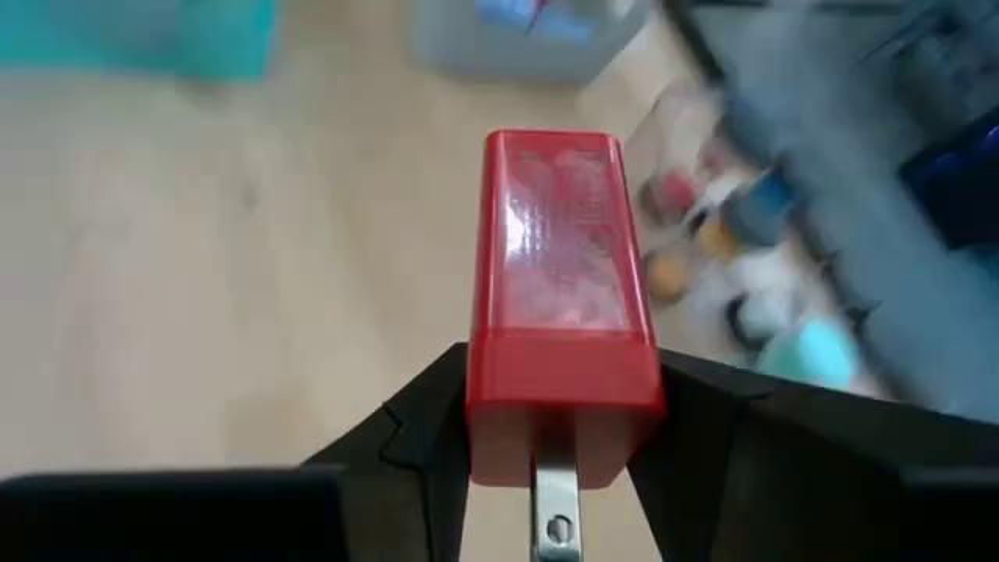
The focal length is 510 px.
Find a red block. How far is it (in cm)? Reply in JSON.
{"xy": [558, 297], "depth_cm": 7.8}
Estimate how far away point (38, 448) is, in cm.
23.2
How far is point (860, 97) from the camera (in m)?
2.56
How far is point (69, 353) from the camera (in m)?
0.25
